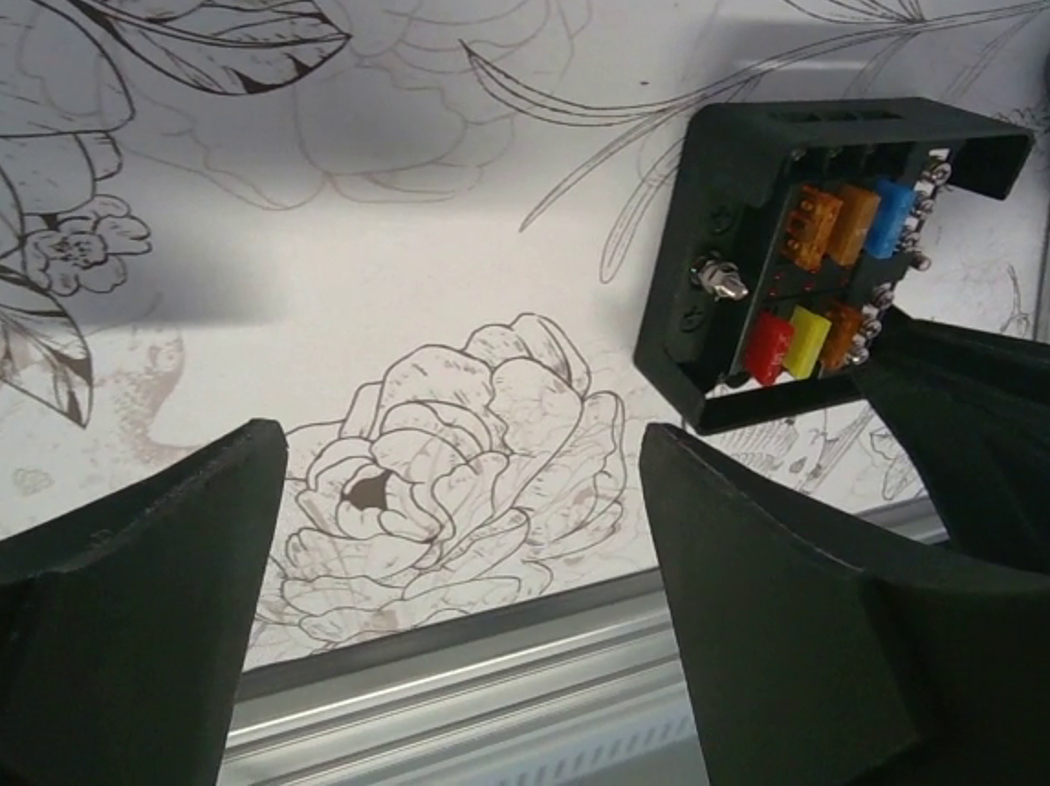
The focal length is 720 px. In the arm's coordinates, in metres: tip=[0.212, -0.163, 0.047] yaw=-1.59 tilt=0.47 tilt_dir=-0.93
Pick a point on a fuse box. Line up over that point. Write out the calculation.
Fuse box: pixel (803, 200)
Going straight down, the gripper lands at: (380, 330)
Offset right in the picture ≈ 0.102 m
Offset up in the picture ≈ 0.030 m
Picture right, in the arm's axes = (cos(yaw), sin(yaw)) = (cos(-1.59), sin(-1.59)) = (-0.019, -1.000)
Picture up, in the arm's axes = (-sin(yaw), cos(yaw)) = (1.000, -0.019)
Move = offset right × picture right + offset up × picture up = 0.102 × (-0.019, -1.000) + 0.030 × (1.000, -0.019) = (0.028, -0.103) m
Goal = tip + move = (0.212, -0.163) + (0.028, -0.103) = (0.240, -0.266) m
Length of the move = √(0.028² + (-0.103)²) = 0.107 m
Already lined up (within 0.02 m)? 0.107 ≥ 0.02, so no
